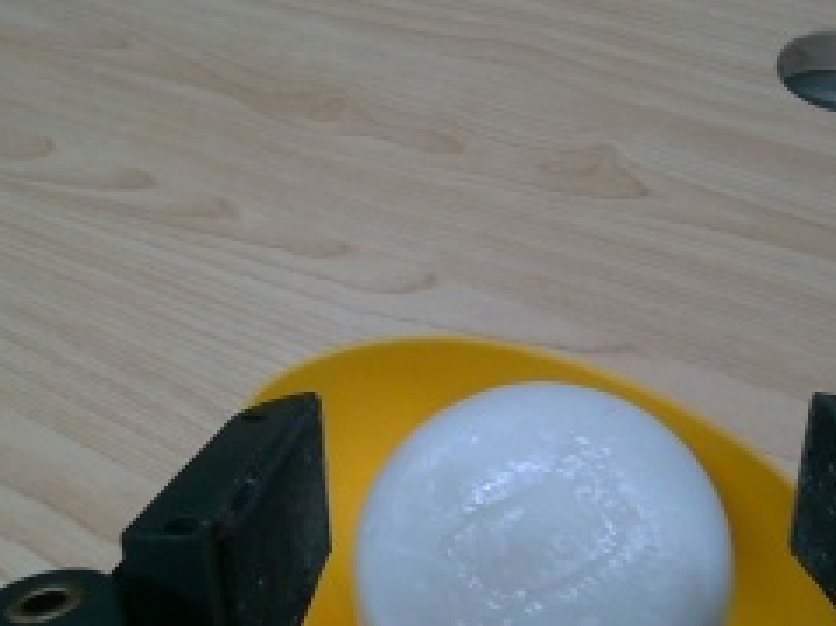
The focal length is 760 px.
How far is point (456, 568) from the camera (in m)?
0.123
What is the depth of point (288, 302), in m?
0.238
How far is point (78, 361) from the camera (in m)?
0.231
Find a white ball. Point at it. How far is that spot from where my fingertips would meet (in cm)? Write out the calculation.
Where the fingertips would meet: pixel (559, 463), depth ≈ 11.2 cm
White ball: pixel (547, 557), depth ≈ 12.4 cm
Ahead = object depth - fingertip depth = 12.4 - 11.2 = 1.2 cm
Right of the fingertips ≈ -0.1 cm
Down from the fingertips ≈ 1.6 cm
Distance = sqrt(ahead^2 + right^2 + down^2) = sqrt(1.2^2 + (-0.1)^2 + 1.6^2) = 2.0 cm
